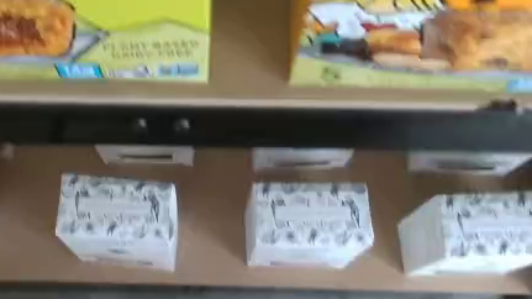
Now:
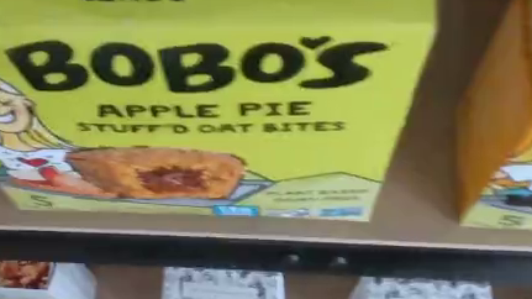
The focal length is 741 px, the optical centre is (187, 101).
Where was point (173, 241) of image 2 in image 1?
[24, 108]
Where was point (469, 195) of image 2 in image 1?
[293, 49]
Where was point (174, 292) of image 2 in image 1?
[70, 206]
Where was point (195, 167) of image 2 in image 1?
[26, 14]
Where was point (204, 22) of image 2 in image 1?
out of view
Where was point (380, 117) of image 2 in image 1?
out of view
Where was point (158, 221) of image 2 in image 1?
[7, 85]
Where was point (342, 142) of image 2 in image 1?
out of view
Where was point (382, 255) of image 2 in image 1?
[222, 116]
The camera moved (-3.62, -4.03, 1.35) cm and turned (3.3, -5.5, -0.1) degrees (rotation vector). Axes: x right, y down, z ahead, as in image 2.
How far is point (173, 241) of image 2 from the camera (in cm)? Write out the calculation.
Same point in image 1: (24, 108)
Lens distortion: small
Without the rotation = (24, 108) rotated by (-3.3, 5.5, 0.1) degrees = (97, 150)
Parallax in y = 150 - 241 = -91 px
Pixels from centre = 150 - 101 = 49 px
Depth = (focal length * move down - pixels from centre * move ahead) / parallax = (741 * (-4.03) - 49 * 1.35) / (-91) = (-2986.23 - 66.15) / (-91) = -3052.38 / (-91) = 33.5 cm
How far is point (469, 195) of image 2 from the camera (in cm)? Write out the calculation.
Same point in image 1: (293, 49)
Lens distortion: small
Without the rotation = (293, 49) rotated by (-3.3, 5.5, 0.1) degrees = (367, 91)
Parallax in y = 91 - 195 = -104 px
Pixels from centre = 91 - 101 = -10 px
Depth = (focal length * move down - pixels from centre * move ahead) / parallax = (741 * (-4.03) - (-10) * 1.35) / (-104) = (-2986.23 - (-13.5)) / (-104) = -2972.73 / (-104) = 28.6 cm
